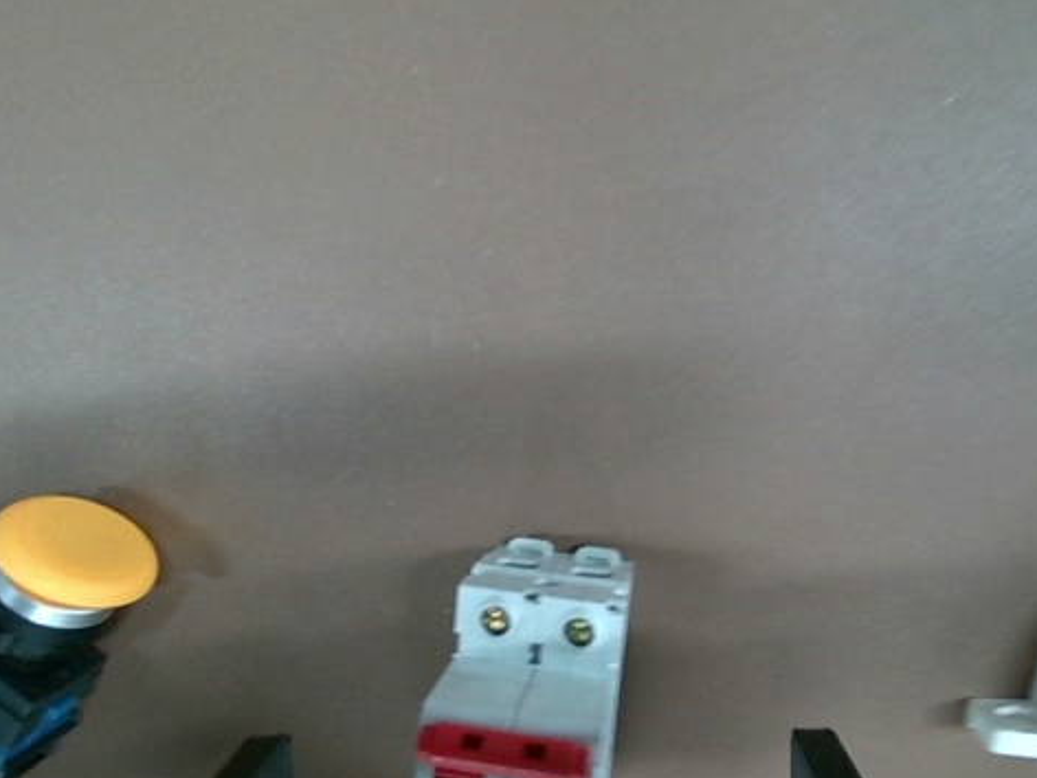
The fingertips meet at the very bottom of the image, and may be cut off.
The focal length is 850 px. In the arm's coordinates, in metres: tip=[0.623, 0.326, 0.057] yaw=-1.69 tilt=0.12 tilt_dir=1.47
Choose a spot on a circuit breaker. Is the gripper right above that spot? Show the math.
Circuit breaker: at (530, 667)
Spot straight below the gripper: (542, 748)
Offset right in the picture ≈ -0.005 m
Offset up in the picture ≈ 0.008 m
Picture right, in the arm's axes = (cos(yaw), sin(yaw)) = (cos(-1.69), sin(-1.69)) = (-0.119, -0.993)
Picture up, in the arm's axes = (-sin(yaw), cos(yaw)) = (0.993, -0.119)
Move = offset right * picture right + offset up * picture up = -0.005 * (-0.119, -0.993) + 0.008 * (0.993, -0.119) = (0.009, 0.004) m
Target = tip + move = (0.623, 0.326) + (0.009, 0.004) = (0.632, 0.330) m
Length of the move = sqrt(0.009^2 + 0.004^2) = 0.010 m
Lined up (within 0.02 m)? 0.010 < 0.02, so yes
